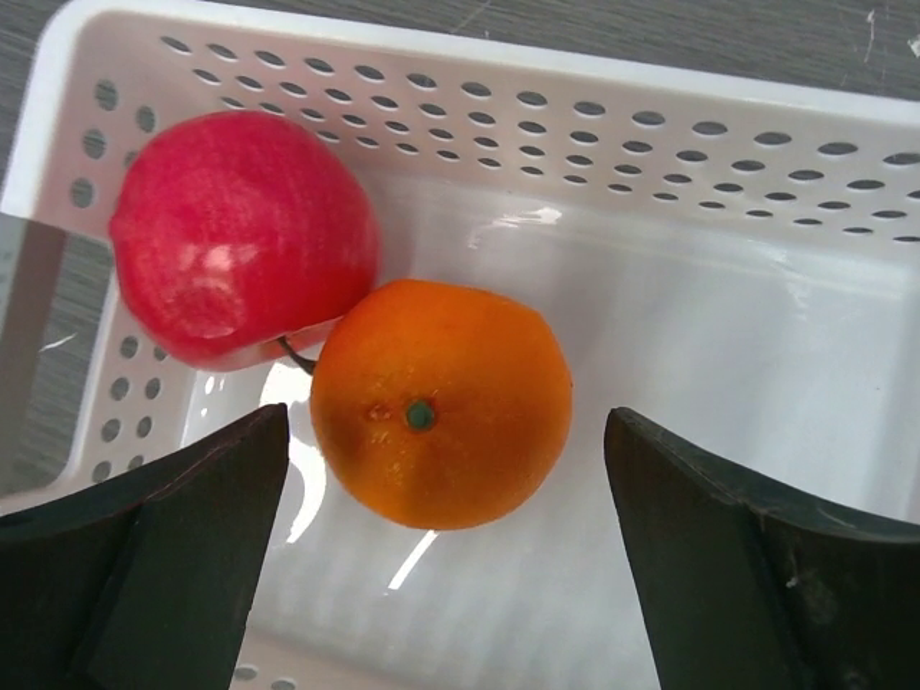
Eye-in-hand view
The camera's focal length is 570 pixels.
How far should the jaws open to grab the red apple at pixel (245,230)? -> 7.3cm
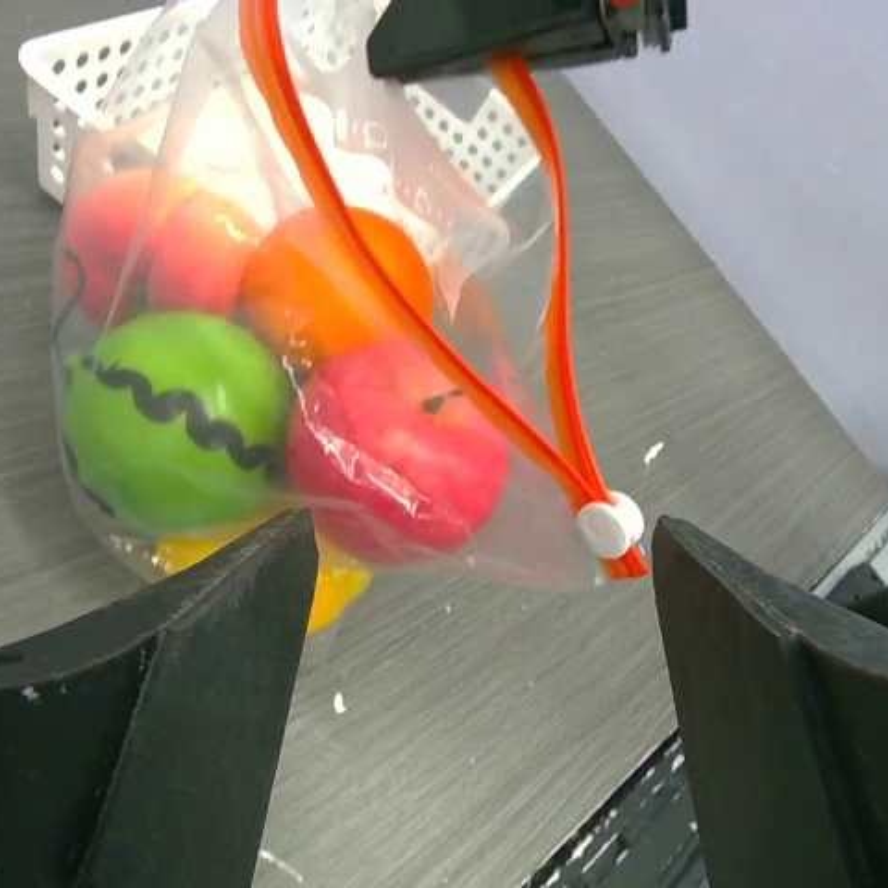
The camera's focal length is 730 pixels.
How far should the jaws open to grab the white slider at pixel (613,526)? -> 1.6cm
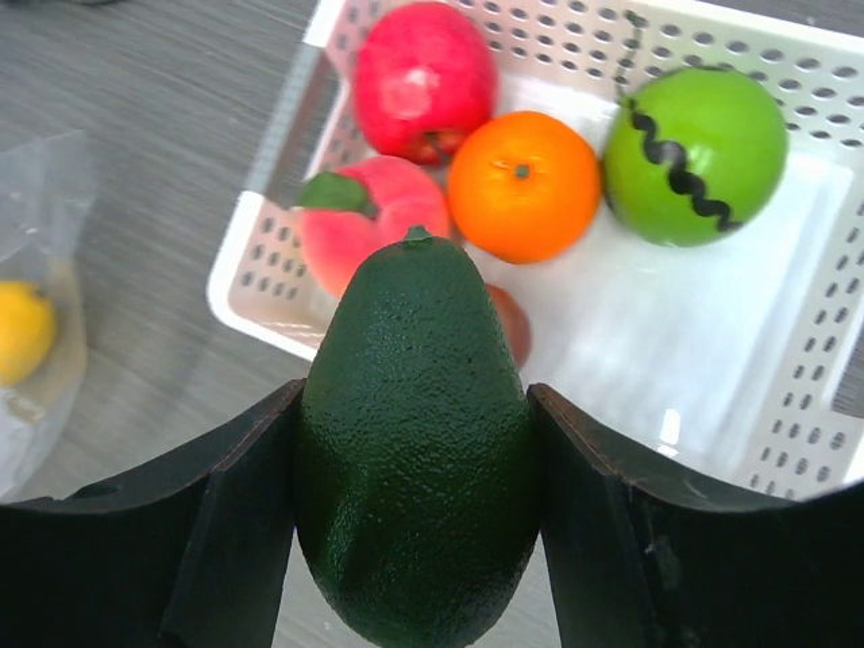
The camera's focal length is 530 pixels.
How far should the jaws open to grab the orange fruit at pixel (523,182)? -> 7.5cm
